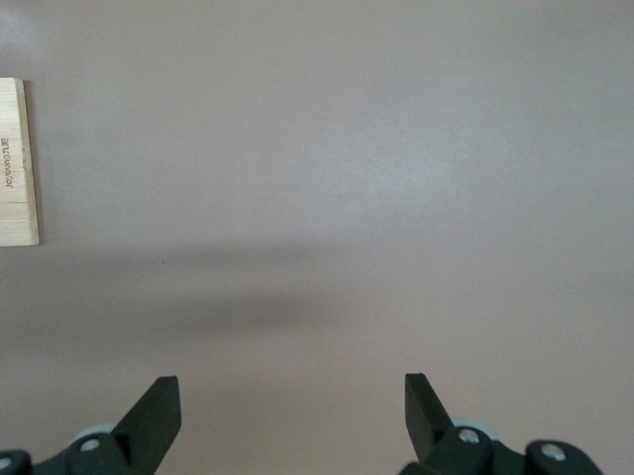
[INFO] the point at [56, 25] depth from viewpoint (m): 0.536
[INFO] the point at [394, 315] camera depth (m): 0.560
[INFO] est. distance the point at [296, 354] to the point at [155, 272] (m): 0.243
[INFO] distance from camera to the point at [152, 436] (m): 0.124
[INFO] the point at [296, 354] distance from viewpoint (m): 0.571
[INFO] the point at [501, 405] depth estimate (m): 0.567
